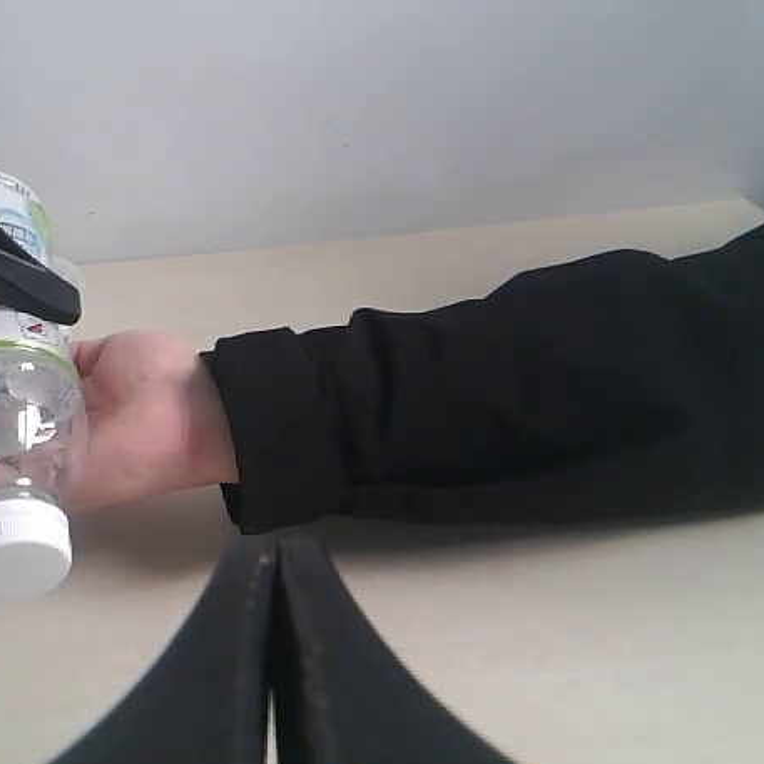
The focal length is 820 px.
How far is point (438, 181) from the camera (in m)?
0.649
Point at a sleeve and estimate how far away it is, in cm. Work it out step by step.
Pixel: (619, 385)
Opposite edges: (505, 286), (535, 522)
Apparent span = √((535 - 505)² + (522 - 286)²) = 238 px
True span ≈ 10.2 cm
Depth = focal length × true span / apparent span = 820 × 10.2 / 238 = 35.1 cm
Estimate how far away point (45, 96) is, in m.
0.595
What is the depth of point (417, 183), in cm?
64.9
